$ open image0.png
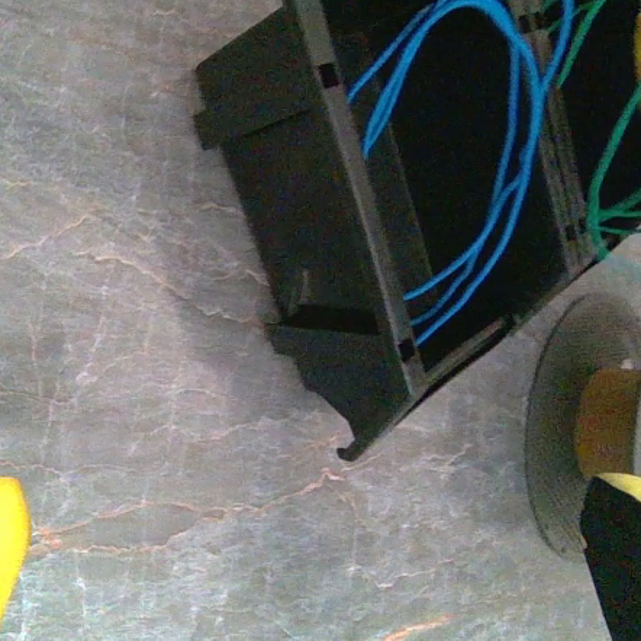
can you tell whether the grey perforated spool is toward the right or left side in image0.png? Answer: right
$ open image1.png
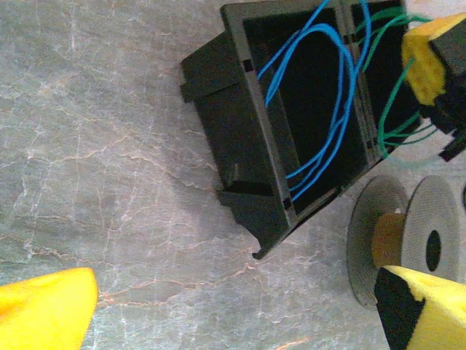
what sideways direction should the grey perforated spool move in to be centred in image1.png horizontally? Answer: left
